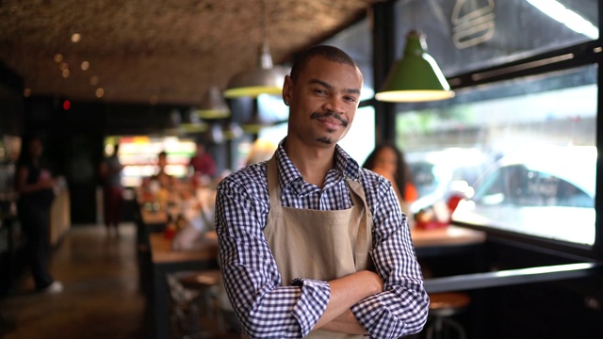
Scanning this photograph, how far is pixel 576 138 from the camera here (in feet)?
9.93

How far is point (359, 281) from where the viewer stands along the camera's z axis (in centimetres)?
133

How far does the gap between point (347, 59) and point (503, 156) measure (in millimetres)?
2631

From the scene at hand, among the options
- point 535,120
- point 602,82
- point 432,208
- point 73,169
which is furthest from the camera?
point 73,169

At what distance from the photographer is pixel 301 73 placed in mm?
1386

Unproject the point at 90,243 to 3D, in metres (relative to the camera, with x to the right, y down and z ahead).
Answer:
(-3.49, 1.22, 9.05)

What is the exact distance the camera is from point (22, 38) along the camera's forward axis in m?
4.51

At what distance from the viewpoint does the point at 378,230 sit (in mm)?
1406

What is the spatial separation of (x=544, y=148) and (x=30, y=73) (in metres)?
4.23

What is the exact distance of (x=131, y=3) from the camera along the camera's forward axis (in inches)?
176

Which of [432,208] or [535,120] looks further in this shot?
[432,208]

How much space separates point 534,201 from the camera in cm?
337

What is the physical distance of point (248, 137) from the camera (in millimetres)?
12156

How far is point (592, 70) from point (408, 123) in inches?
82.5

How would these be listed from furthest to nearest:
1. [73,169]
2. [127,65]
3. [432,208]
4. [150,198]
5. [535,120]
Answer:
[73,169], [127,65], [150,198], [432,208], [535,120]

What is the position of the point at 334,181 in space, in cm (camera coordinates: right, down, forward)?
(9, 3, 141)

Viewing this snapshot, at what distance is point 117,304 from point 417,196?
118 inches

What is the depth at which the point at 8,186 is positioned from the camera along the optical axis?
500cm

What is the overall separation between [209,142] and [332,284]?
37.6 feet

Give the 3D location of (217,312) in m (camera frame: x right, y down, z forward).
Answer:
(-0.75, 1.27, 4.87)

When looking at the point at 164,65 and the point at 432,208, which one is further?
the point at 164,65

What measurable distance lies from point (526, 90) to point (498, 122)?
356 mm

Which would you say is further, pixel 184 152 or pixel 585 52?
pixel 184 152
